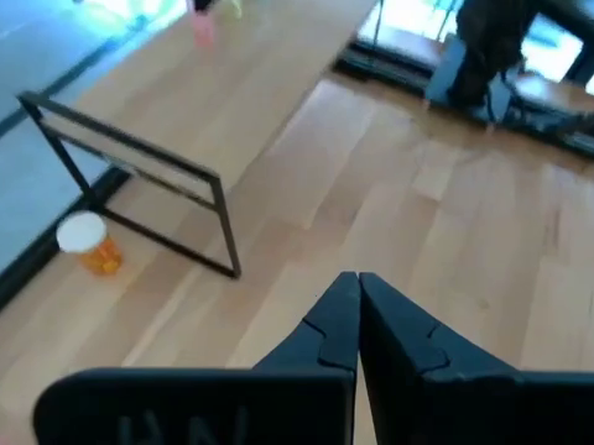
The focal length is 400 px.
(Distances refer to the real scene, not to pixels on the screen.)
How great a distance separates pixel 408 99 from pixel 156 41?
1.280ft

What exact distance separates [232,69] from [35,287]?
325 millimetres

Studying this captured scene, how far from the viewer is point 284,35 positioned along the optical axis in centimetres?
48.6

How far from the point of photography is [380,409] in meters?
0.08

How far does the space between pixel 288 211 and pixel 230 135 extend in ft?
0.52

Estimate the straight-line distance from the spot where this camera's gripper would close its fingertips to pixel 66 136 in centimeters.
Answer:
36.3

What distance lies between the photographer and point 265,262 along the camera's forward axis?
18.96 inches

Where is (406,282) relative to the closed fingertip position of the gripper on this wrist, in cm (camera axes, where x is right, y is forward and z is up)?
(11.4, 36.2, -5.1)

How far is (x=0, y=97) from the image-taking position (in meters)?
1.89

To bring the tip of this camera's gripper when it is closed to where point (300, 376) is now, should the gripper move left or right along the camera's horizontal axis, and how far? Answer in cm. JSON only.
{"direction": "left", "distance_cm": 1.6}

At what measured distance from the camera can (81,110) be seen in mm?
402

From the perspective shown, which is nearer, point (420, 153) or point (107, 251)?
point (107, 251)

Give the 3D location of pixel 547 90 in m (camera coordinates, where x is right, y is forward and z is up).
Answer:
(0.437, 0.672, 0.230)

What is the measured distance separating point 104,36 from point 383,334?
2.60 meters

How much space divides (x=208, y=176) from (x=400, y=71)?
19.10 inches

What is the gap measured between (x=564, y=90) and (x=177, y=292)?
71.2 cm

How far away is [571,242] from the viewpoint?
50.5 centimetres

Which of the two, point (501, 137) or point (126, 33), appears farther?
point (126, 33)

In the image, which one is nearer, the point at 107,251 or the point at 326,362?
the point at 326,362

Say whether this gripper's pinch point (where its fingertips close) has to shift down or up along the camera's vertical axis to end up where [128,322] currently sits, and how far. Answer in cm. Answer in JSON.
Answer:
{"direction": "down", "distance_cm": 8.7}

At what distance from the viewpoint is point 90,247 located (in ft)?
1.36

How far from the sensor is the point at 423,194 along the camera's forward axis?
0.54 metres

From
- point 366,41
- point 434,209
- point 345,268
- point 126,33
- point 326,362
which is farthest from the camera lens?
point 126,33

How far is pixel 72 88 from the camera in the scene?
195.3 centimetres

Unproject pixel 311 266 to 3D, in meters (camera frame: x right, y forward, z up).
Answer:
(0.018, 0.481, -0.053)

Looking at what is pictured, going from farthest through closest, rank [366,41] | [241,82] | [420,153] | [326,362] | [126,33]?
1. [126,33]
2. [366,41]
3. [420,153]
4. [241,82]
5. [326,362]

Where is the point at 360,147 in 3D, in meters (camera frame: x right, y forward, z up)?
(0.095, 0.589, 0.110)
